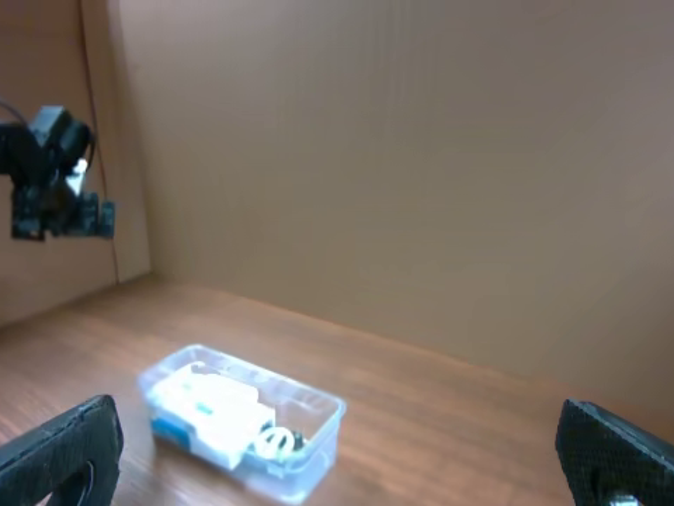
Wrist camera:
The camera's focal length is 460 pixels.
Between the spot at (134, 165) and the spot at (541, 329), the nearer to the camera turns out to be the spot at (541, 329).
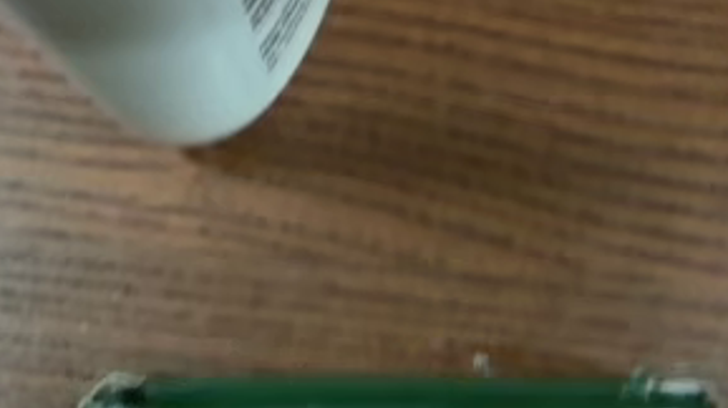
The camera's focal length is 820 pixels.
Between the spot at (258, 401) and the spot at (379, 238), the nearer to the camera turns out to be the spot at (258, 401).
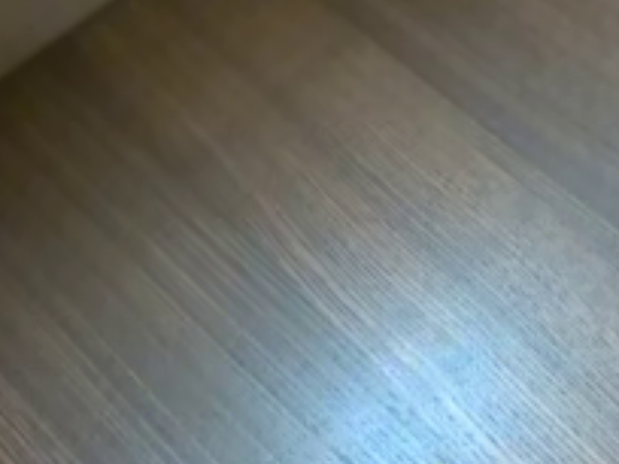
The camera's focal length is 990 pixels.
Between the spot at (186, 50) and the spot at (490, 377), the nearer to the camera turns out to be the spot at (490, 377).
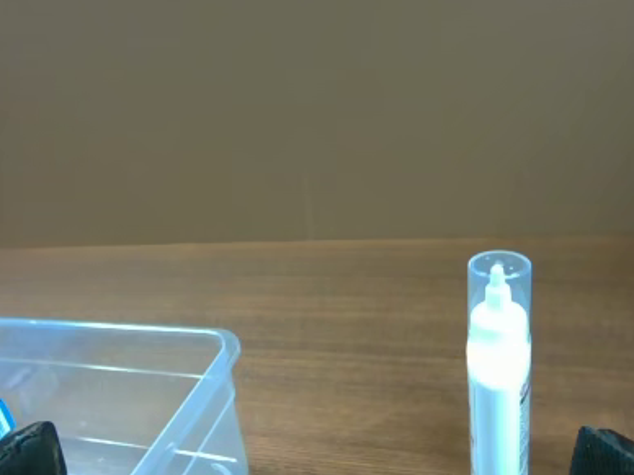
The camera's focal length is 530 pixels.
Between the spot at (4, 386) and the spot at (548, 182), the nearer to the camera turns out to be the spot at (4, 386).
